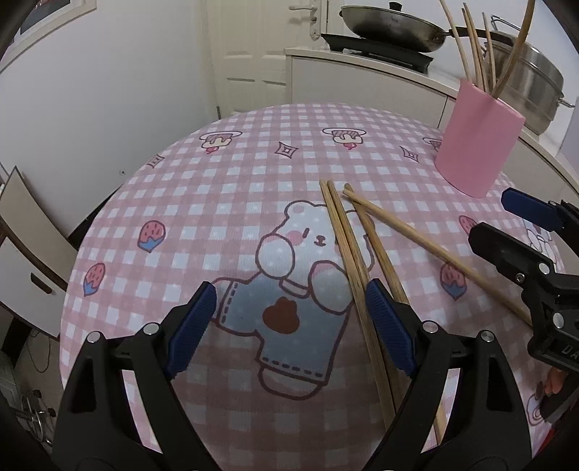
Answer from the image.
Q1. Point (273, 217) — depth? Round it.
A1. 16 centimeters

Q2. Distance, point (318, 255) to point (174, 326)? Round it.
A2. 10 centimeters

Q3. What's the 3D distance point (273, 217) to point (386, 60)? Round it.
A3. 50 centimeters

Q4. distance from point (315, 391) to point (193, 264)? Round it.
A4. 11 centimeters

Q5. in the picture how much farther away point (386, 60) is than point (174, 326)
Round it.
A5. 31 centimeters

